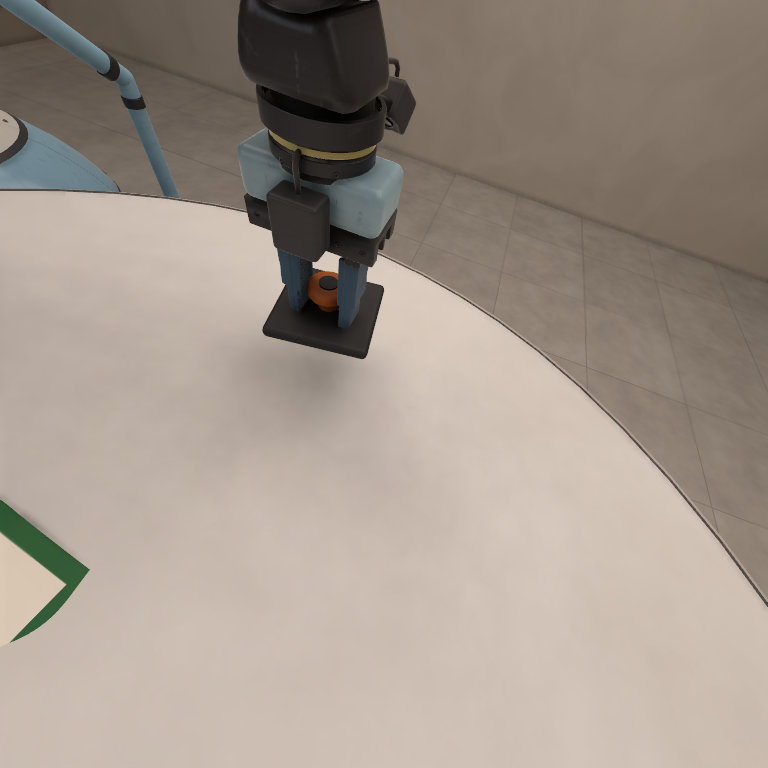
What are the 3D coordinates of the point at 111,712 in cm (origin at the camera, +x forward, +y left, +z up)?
(20.8, 18.3, -22.1)

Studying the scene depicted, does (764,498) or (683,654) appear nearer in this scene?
(683,654)

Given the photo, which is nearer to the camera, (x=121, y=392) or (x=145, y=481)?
(x=145, y=481)

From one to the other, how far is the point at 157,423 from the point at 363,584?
25.2cm

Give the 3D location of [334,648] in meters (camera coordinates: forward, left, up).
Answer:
(0.243, 0.039, -0.208)

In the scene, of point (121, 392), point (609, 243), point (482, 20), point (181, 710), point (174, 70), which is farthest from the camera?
point (174, 70)

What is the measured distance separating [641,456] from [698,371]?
182.7 centimetres

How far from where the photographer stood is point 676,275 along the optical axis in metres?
2.105

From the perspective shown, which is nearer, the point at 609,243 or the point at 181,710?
the point at 181,710

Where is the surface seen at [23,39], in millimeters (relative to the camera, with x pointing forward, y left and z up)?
(2337, 2719, 2598)

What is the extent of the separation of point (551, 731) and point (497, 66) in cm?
276.5

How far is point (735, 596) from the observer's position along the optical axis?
1.030ft

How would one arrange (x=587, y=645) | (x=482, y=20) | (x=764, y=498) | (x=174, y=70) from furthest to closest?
1. (x=174, y=70)
2. (x=482, y=20)
3. (x=764, y=498)
4. (x=587, y=645)

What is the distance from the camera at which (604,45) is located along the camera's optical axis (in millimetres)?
1669

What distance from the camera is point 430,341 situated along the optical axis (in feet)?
1.400

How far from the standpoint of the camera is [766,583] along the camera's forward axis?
3.598 ft

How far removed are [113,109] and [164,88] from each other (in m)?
0.505

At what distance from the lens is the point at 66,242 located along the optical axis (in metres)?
0.414

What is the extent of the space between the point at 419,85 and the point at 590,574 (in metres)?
2.766

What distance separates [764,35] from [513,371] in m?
2.574

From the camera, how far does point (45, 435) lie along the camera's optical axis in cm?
28.9

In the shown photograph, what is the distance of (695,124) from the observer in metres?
1.781

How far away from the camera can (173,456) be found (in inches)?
11.70
